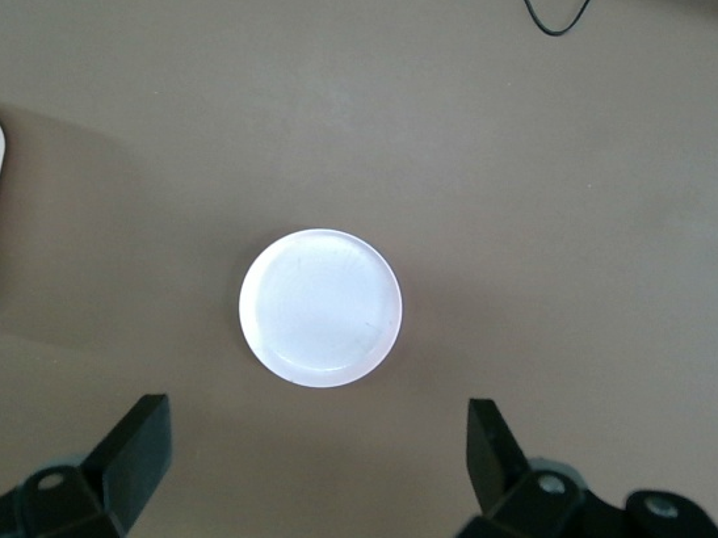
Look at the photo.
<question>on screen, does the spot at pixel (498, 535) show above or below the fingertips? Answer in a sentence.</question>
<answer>The spot at pixel (498, 535) appears below the fingertips in the photo.</answer>
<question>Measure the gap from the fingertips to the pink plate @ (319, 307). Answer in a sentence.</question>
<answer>I'd put it at 43.5 cm.</answer>
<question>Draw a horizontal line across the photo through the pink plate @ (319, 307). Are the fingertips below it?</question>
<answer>Yes.</answer>
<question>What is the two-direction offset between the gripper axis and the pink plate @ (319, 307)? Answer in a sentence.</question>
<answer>It's 3.0 cm left and 8.6 cm down.</answer>
